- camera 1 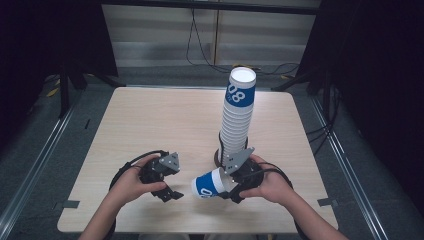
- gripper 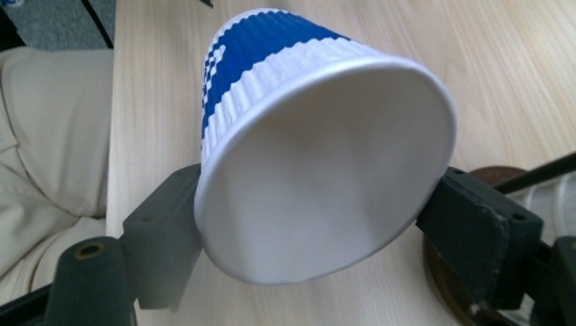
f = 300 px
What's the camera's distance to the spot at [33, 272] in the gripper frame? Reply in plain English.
I'd say 0.233 metres.
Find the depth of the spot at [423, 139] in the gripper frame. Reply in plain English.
Close to 0.082 metres.
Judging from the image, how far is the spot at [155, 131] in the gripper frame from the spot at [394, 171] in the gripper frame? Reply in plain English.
It comes to 0.159 metres.
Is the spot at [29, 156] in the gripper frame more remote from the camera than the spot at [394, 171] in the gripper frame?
yes
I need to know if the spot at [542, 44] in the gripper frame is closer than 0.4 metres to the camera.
yes
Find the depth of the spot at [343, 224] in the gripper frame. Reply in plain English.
0.101 metres or so.
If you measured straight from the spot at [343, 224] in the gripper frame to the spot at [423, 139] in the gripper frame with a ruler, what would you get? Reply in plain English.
Just about 0.038 metres.
